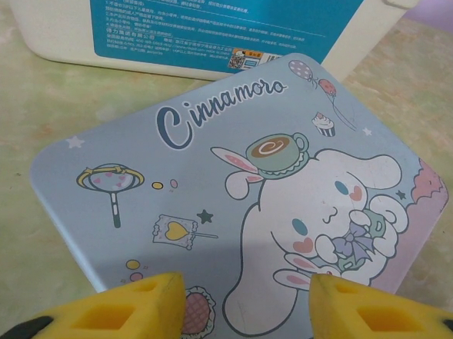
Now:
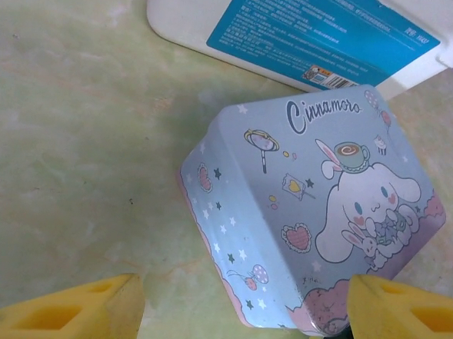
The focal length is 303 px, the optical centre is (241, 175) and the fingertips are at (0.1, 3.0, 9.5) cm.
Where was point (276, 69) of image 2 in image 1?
[192, 65]
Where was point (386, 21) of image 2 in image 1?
out of view
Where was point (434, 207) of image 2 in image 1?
[427, 182]
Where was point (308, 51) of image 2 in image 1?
[218, 32]
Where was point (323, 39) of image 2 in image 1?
[227, 12]
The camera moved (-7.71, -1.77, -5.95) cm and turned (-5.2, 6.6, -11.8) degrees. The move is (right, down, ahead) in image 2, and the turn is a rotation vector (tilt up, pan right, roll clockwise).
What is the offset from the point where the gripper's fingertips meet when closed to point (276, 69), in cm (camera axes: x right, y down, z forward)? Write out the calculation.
Same point in image 1: (192, 65)
Lens distortion: small
Without the rotation = (192, 65) rotated by (5.2, -6.6, 11.8) degrees = (181, 18)
Parallax in x = 181 - 276 = -95 px
Pixels from centre = 181 - 241 = -60 px
Depth = (focal length × move right - pixels from centre × move ahead) / parallax = (303 × (-7.71) - (-60) × (-5.95)) / (-95) = (-2336.13 - 357) / (-95) = -2693.13 / (-95) = 28.3 cm
Right of the camera = (x - centre x) × depth / focal length = (276 - 241) × 28.3 / 303 = 3.3 cm
Down from the camera = (y - centre y) × depth / focal length = (69 - 175) × 28.3 / 303 = -9.9 cm
Offset = (right, down, depth) - fingertips = (3.3, -9.9, 28.3) - (0.1, 3.0, 9.5) = (3.2, -12.9, 18.8) cm
Would closing now pinch that exact spot? no
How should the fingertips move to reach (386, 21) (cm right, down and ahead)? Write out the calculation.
Same point in image 1: out of view, so can't triangulate
Depth by eye ≈ 23.7 cm
Right of the camera ≈ 11.5 cm
Down from the camera ≈ -12.3 cm
Offset = (right, down, depth) - fingertips = (11.5, -12.3, 23.7) - (0.1, 3.0, 9.5) = (11.4, -15.3, 14.2) cm
Would closing now pinch that exact spot? no
